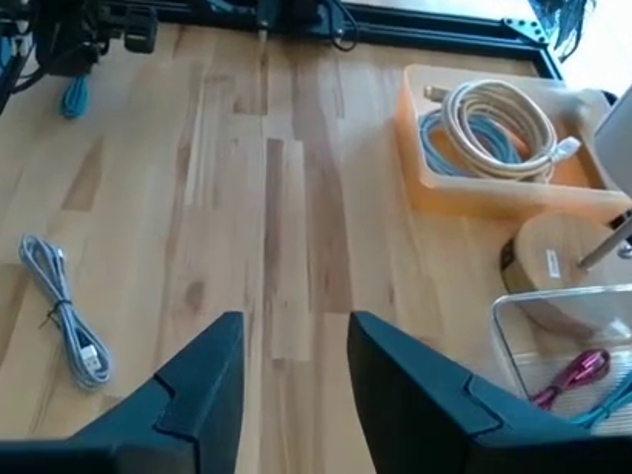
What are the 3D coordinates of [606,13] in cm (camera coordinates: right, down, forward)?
(149.8, -116.4, 278.9)

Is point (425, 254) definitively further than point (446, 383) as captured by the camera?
Yes

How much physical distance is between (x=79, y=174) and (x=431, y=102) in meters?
0.435

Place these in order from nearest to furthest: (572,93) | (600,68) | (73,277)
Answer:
(73,277) → (572,93) → (600,68)

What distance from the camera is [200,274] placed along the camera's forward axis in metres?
0.478

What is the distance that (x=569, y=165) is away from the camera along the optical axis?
68.1cm

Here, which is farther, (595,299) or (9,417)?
(595,299)

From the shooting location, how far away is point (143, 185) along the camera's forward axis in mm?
527

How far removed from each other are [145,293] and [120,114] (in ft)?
0.824

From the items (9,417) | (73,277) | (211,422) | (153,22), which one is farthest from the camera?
(153,22)

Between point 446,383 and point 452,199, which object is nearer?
point 446,383

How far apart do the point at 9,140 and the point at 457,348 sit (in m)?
0.527

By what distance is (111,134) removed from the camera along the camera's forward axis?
56.1 cm

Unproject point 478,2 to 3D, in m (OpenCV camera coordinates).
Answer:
(0.268, -0.391, 0.869)

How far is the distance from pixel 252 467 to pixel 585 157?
22.45 inches

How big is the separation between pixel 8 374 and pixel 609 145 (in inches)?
20.26

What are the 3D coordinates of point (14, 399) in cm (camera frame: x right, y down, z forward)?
(-24.6, 13.3, 37.5)

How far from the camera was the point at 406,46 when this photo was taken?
2.539 ft

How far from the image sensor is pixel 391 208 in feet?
1.894

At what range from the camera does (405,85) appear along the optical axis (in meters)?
0.621

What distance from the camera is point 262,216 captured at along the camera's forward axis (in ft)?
1.755

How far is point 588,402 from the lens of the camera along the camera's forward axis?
1.582 ft

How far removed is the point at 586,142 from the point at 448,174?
0.743 feet
